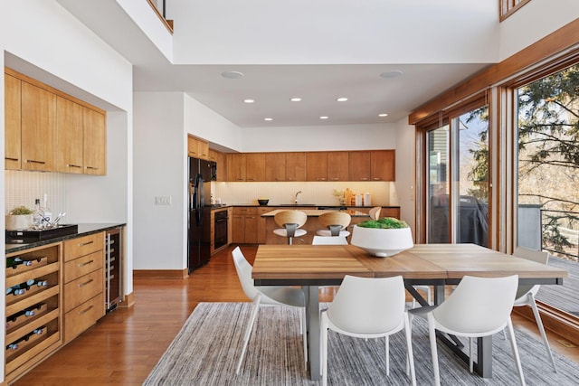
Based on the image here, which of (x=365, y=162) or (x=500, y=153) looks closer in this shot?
(x=500, y=153)

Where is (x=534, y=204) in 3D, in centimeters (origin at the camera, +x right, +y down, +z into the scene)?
(236, 11, 348)

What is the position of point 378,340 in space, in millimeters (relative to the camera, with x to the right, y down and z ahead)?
(740, 1225, 2994)

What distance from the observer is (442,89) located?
4.98 m

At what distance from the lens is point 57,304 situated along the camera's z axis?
2760 millimetres

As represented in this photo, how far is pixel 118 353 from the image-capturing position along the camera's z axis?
280cm

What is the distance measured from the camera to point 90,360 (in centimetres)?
268

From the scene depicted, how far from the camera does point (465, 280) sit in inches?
79.1

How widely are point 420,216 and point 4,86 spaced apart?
19.2ft

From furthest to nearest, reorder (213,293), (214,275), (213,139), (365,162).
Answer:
1. (365,162)
2. (213,139)
3. (214,275)
4. (213,293)

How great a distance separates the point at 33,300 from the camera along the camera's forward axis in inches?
98.3

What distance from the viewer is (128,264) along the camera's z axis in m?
3.87

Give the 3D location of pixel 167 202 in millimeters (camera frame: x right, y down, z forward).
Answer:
(-1709, 140, 5062)

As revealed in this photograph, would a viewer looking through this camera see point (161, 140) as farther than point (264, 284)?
Yes

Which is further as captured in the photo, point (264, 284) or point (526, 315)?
point (526, 315)

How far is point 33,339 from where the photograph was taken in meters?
2.54

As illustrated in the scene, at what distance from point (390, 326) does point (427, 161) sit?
4.71m

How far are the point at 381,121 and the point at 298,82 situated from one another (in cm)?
343

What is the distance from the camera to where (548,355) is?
8.39 feet

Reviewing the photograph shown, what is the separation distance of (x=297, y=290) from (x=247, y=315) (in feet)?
3.63

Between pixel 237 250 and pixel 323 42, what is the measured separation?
2.42 m

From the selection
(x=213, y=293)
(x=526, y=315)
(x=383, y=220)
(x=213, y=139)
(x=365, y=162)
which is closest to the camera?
(x=383, y=220)

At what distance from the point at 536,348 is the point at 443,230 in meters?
2.76
